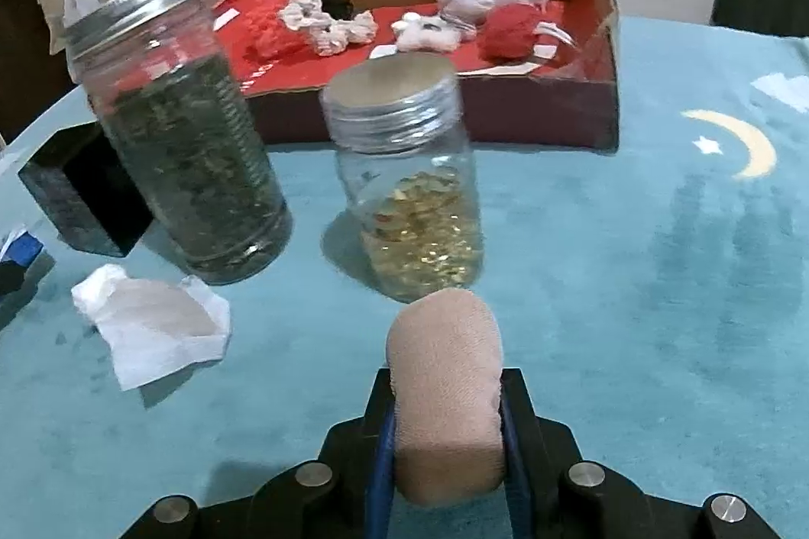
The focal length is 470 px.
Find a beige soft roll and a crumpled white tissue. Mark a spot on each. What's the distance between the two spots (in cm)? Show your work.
Beige soft roll: pixel (444, 388), depth ≈ 10.4 cm
Crumpled white tissue: pixel (151, 330), depth ≈ 14.8 cm
Offset in the image plane ≈ 10.8 cm
Depth offset = 14.8 - 10.4 = 4.4 cm
Distance = √(offset in the image plane² + depth offset²) = √(10.8² + 4.4²) = 11.7 cm
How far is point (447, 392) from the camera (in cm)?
10.3
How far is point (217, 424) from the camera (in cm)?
14.3
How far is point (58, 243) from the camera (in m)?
0.24
